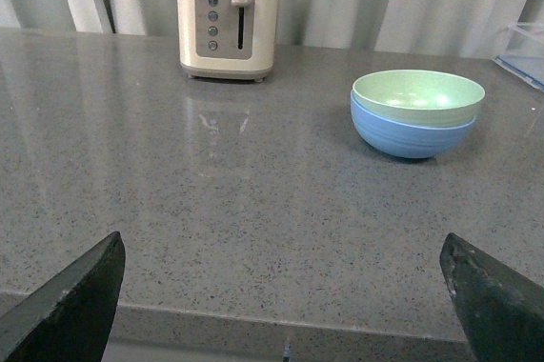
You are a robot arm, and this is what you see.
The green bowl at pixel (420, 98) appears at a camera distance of 18 inches.
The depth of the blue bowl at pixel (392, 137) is 15 inches.
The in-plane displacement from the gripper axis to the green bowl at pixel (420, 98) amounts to 8 inches to the right and 4 inches down.
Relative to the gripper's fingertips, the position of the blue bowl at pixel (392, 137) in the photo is higher.
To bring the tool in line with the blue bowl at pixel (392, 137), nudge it right.
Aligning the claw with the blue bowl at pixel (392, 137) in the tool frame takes 6 inches to the right and 4 inches down.
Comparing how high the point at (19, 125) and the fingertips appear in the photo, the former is higher.
